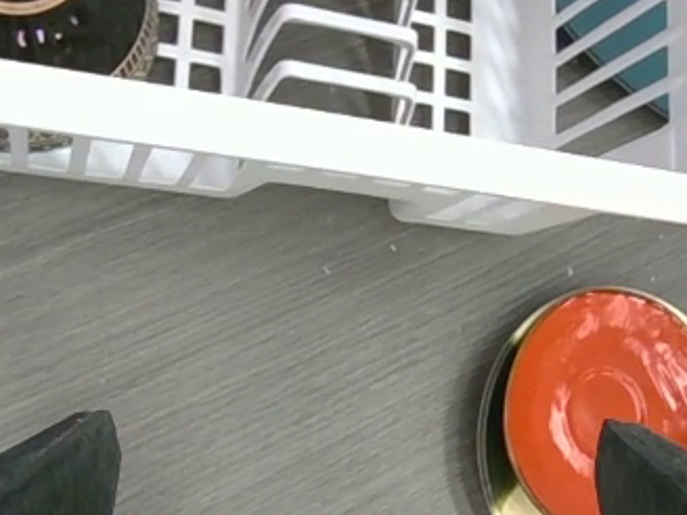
Operator: How far is the surface at (x=145, y=214) from me, looking through this camera? In centimeters, please.
Robot: 38.5
Operator: Distance of the surface at (x=685, y=325) from the lens? In centimeters, please.
Robot: 44.2
Operator: Quick one: the surface at (x=616, y=472) nearer the lens than the surface at (x=516, y=354)? Return a boolean.
Robot: true
Operator: In this picture, how far from the camera is the surface at (x=560, y=338)? In centimeters, please.
Robot: 41.4
Operator: The surface at (x=656, y=24): more than 99 cm from the lens or not? Return a boolean.
Robot: false
Operator: Give me the range from the camera to the surface at (x=648, y=78). In centimeters, please.
Robot: 39.7
